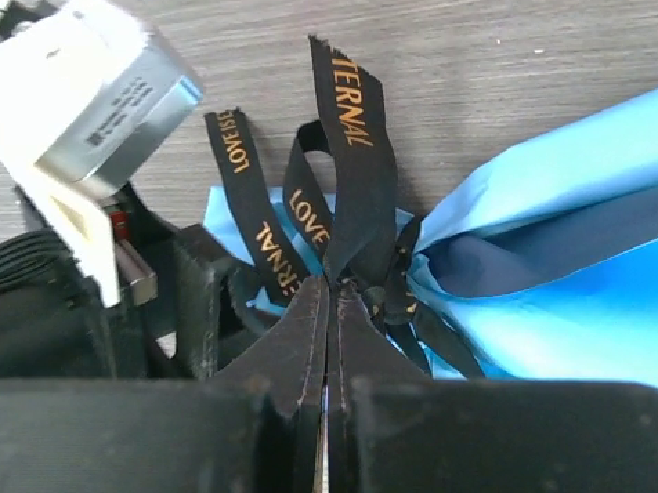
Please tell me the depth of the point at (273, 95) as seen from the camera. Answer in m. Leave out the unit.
0.337

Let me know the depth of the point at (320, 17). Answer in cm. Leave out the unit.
32.5

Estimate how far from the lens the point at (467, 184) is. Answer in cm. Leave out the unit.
24.4

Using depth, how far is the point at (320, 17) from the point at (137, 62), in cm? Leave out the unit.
21.9

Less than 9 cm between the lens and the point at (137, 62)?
No.

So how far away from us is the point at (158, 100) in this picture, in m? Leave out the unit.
0.145

